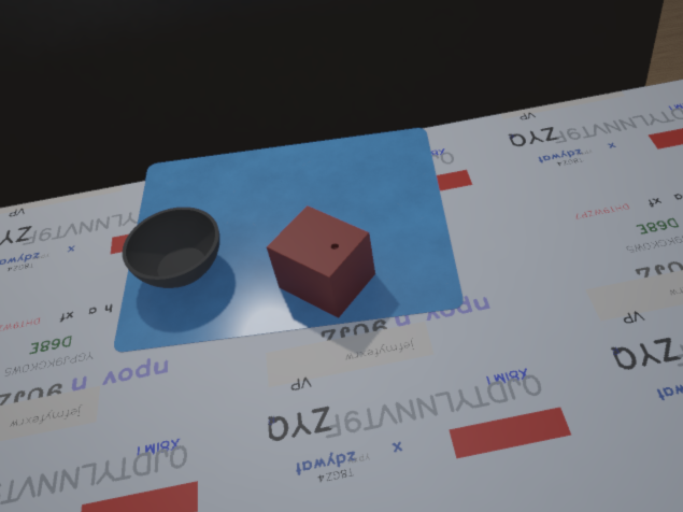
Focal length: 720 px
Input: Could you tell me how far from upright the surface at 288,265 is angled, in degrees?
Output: 1
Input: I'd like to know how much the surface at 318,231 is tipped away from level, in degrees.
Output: 0
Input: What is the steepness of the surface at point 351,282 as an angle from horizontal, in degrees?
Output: 90
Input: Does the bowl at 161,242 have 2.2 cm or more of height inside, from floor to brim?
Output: Yep
